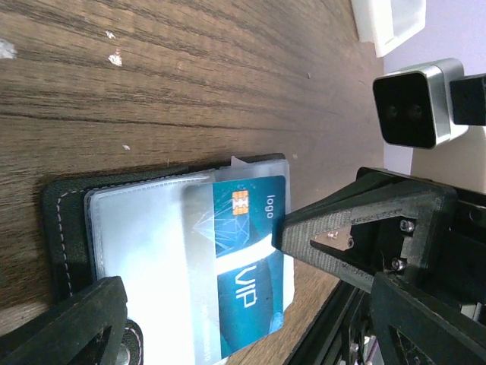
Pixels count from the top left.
What's the horizontal offset of the teal VIP card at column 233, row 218 from the tool tip in this view in mm? Answer in a sentence.
Answer: My estimate is 6 mm to the left.
Could you estimate how far the white plastic bin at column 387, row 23 is from the fingertips of the gripper in mm? Answer in a sentence.
Answer: The fingertips are 404 mm from the white plastic bin.
depth from camera for the teal VIP card
(in mm) Answer in a sentence.
Answer: The teal VIP card sits about 135 mm away.
